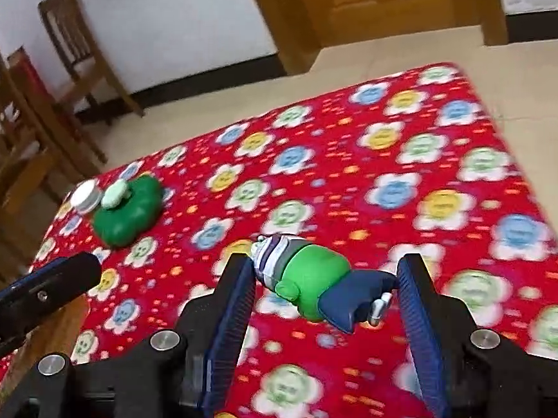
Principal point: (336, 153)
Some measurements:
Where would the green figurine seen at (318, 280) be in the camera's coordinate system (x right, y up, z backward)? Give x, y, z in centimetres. (-0.3, -3.3, -10.6)
